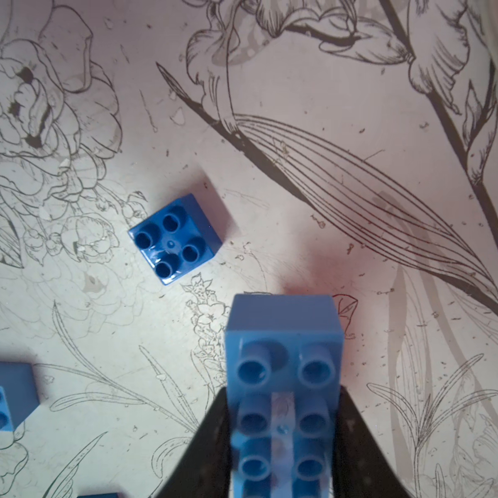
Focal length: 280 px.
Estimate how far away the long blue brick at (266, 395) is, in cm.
7.8
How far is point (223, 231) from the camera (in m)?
0.15
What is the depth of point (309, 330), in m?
0.07
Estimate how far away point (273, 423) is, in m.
0.08
